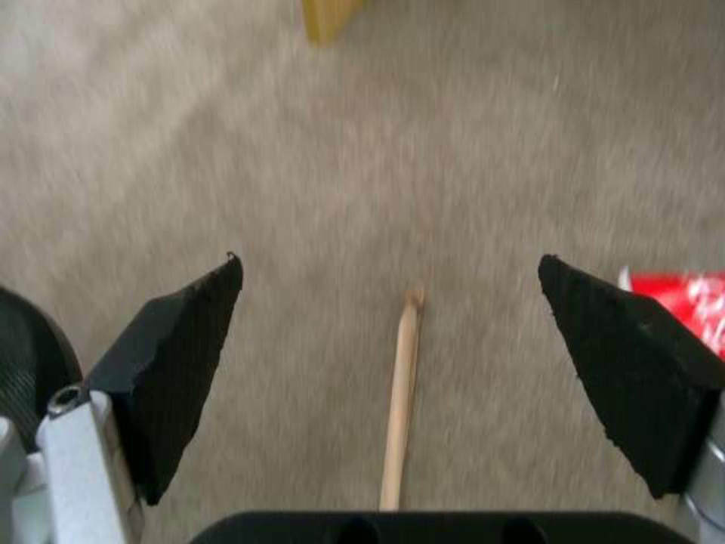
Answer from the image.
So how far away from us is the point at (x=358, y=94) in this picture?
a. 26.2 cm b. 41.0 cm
b

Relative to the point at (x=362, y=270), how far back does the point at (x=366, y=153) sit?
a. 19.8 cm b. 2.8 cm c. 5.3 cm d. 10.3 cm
c

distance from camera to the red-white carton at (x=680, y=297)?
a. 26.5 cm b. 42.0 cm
a

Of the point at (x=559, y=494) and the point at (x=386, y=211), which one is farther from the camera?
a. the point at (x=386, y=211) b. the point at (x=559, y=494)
a

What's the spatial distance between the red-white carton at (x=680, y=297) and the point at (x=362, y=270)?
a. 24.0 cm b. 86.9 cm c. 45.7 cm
a

